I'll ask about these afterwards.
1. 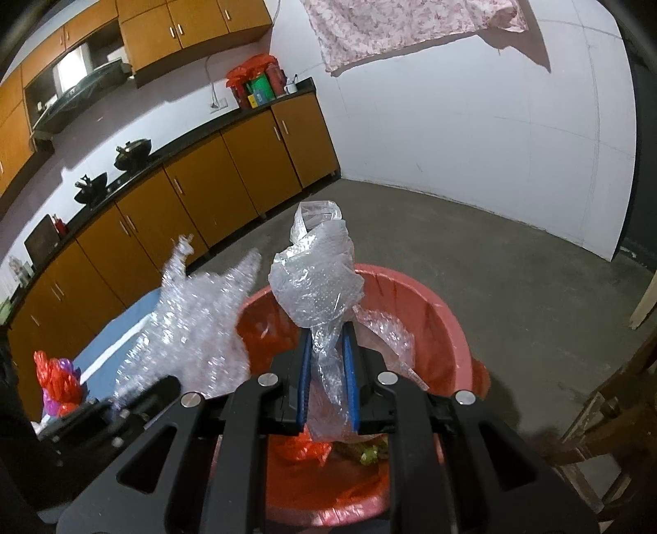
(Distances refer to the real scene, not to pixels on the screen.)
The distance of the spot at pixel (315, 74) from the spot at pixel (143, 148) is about 1271 mm.
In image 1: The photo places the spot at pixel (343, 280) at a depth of 106 mm.
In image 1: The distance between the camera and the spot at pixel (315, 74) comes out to 1377 mm.
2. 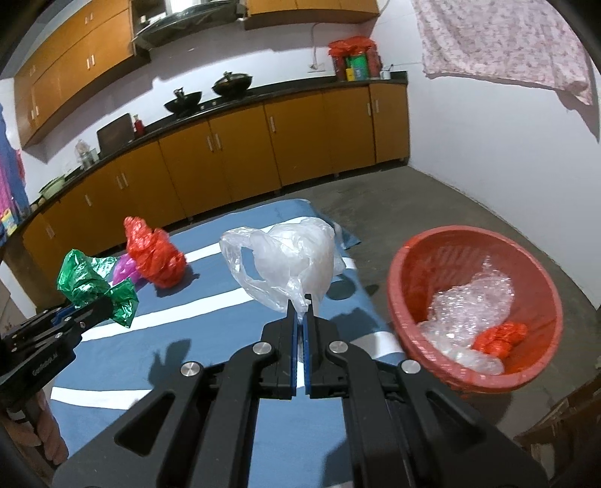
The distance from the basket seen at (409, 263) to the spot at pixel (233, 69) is 2059 mm.
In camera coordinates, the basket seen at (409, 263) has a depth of 306 mm.
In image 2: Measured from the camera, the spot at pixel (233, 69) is 1493 mm away.
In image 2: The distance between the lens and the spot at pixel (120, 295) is 151 mm.
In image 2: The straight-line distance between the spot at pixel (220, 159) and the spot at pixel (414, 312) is 1480 mm.
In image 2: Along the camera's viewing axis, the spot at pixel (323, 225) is 149 mm out.
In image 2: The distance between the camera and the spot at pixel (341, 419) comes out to 151 mm.
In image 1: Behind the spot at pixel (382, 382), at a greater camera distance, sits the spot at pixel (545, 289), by 577 mm.
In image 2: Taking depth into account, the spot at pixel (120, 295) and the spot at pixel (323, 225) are 178 mm apart.
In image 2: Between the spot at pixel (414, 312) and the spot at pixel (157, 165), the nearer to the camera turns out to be the spot at pixel (414, 312).
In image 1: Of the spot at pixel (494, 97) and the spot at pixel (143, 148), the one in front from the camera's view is the spot at pixel (494, 97).
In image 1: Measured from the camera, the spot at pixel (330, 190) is 1824 mm away.
